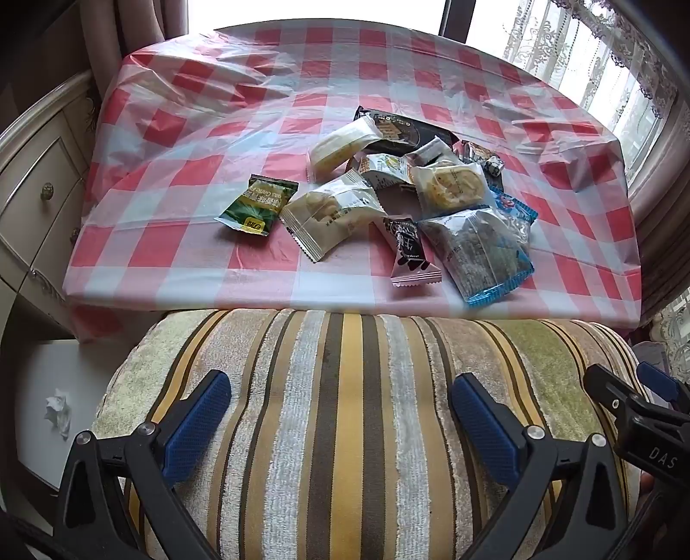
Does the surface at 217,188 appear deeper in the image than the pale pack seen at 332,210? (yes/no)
yes
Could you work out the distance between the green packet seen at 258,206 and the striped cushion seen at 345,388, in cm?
17.6
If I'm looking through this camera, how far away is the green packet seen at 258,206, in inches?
8.5
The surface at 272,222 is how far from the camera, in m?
0.212
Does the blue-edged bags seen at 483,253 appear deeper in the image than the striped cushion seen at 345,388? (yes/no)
yes
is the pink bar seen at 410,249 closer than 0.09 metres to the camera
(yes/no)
no
